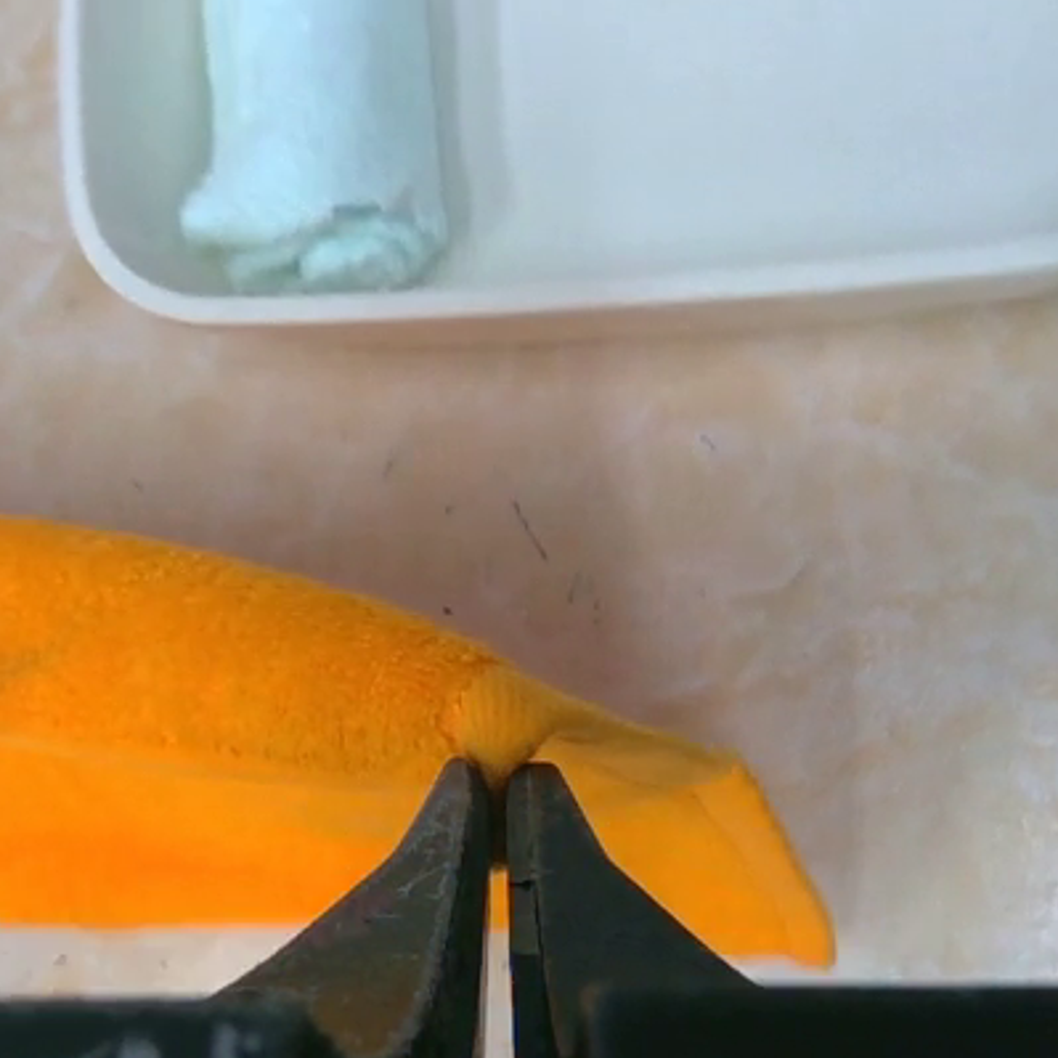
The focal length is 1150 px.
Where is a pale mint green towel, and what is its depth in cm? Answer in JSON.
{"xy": [322, 128], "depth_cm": 36.1}
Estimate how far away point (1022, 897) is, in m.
0.338
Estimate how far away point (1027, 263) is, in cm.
28.2
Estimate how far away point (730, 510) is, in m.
0.373
